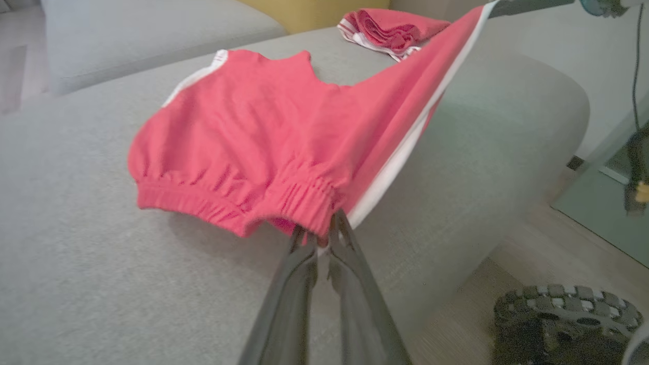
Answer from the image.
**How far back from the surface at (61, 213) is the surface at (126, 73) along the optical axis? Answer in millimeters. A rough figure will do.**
Approx. 313 millimetres.

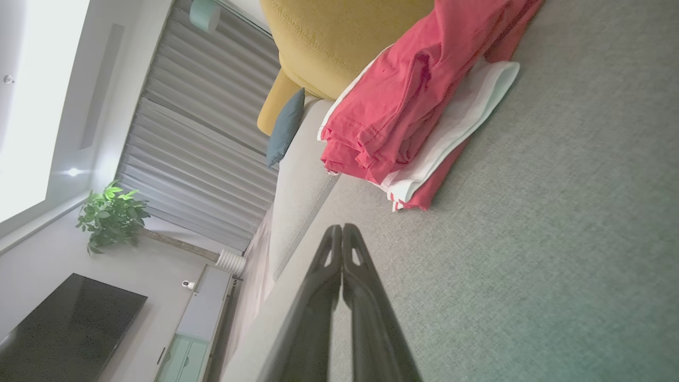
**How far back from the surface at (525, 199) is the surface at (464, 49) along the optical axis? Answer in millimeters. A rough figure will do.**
Approx. 24 millimetres.

